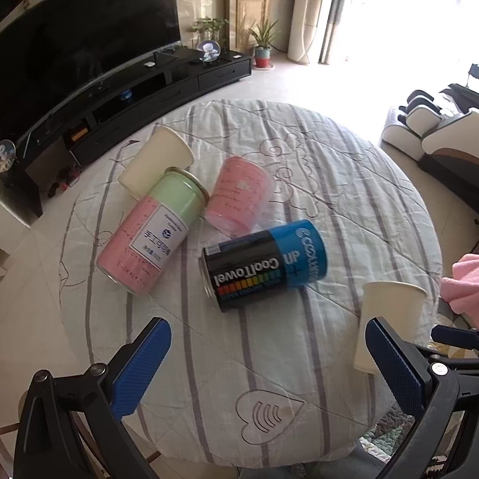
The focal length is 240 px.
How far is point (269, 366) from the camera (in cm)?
21.7
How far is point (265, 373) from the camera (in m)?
0.213
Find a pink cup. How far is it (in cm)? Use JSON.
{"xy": [239, 200], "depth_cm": 23.2}
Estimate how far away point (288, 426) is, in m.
0.191
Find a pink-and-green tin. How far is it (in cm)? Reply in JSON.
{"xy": [154, 233], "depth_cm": 20.5}
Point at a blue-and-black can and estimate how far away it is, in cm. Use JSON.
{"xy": [264, 263], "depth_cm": 20.0}
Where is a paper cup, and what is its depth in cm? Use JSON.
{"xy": [394, 304], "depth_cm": 19.2}
